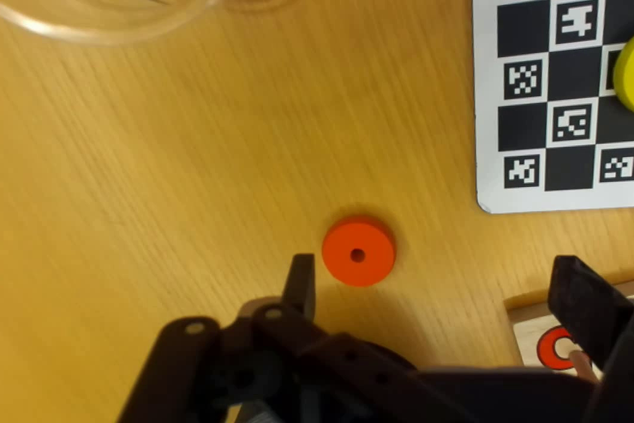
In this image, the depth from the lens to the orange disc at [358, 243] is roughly 21.5 centimetres.
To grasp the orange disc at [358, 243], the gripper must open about 3.6 centimetres.
